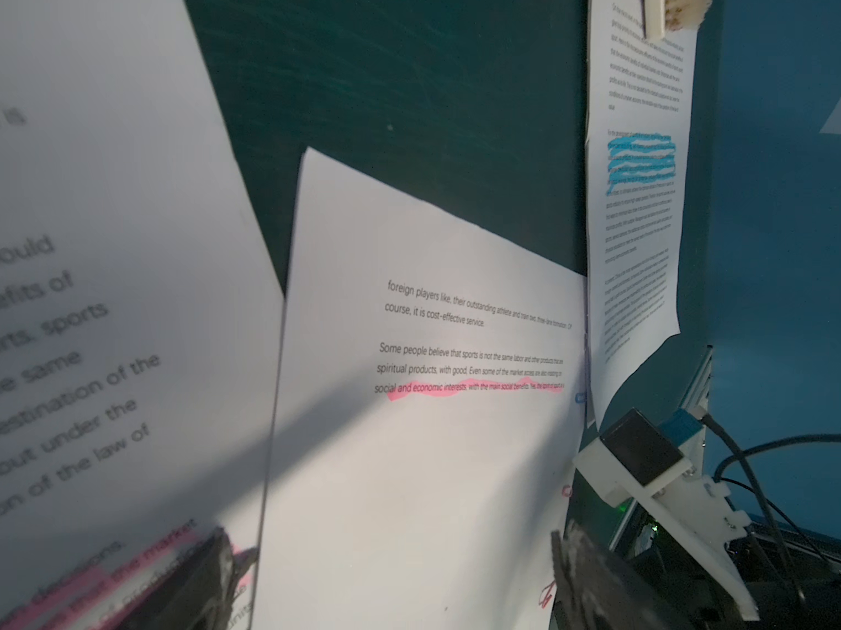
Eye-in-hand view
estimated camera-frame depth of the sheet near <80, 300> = 69mm.
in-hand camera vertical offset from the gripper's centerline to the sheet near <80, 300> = Up by 61mm.
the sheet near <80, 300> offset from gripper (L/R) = Left by 59mm.
